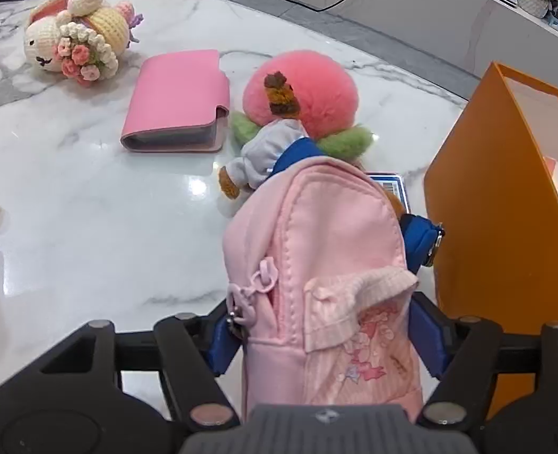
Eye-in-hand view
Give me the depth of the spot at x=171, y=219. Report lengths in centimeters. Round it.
approximately 25 centimetres
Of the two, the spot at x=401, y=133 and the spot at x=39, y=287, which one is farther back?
the spot at x=401, y=133
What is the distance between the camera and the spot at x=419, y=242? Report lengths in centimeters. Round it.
approximately 20 centimetres
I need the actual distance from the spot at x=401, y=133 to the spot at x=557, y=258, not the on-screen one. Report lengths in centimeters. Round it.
approximately 22 centimetres
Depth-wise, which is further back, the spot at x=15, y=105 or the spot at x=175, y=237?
the spot at x=15, y=105
